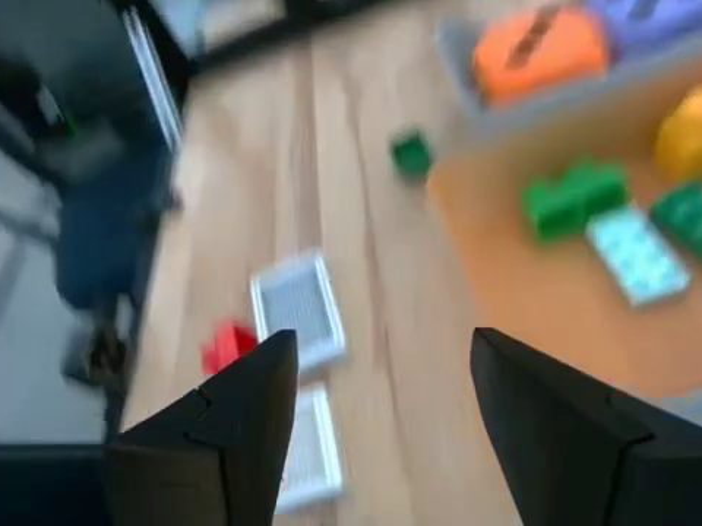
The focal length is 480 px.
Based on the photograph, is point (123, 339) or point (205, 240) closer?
point (123, 339)

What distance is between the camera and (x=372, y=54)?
1.787 feet

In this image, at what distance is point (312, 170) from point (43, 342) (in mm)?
1708

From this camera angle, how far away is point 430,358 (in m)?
0.32

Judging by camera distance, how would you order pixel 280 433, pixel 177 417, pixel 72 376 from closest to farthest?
pixel 177 417 < pixel 280 433 < pixel 72 376

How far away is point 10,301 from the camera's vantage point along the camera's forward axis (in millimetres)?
1904

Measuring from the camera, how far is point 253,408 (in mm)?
69

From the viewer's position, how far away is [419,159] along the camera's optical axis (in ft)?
1.32

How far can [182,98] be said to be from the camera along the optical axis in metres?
0.65

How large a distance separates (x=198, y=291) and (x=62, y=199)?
94.6 cm

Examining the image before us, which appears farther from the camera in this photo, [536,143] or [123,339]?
[123,339]

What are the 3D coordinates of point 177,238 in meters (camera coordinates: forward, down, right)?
(0.487, -0.025, -0.181)

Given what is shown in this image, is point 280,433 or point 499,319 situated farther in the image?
point 499,319

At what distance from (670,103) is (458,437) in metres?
0.26

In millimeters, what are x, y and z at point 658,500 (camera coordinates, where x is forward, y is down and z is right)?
(53, 26, 34)

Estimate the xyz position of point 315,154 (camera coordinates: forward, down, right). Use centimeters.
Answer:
(48.4, -11.1, -3.7)

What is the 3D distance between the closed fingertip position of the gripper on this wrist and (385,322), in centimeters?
24.2

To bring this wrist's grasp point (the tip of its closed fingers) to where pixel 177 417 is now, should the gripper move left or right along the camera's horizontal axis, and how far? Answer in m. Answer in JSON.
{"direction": "left", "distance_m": 0.031}

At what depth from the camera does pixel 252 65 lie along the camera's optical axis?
63.3 cm

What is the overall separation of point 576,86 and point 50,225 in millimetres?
1212

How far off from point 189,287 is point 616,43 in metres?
0.39

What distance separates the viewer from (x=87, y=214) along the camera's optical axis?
3.484ft

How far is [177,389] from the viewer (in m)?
0.38

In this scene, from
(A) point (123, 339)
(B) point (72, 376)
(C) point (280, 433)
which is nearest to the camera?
(C) point (280, 433)

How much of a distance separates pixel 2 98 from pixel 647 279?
810mm

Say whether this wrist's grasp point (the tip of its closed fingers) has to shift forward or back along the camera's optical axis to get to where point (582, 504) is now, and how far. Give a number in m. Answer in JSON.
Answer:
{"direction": "back", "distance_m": 0.043}

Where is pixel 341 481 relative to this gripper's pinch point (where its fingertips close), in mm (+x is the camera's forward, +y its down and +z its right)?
(171, 111, -13)
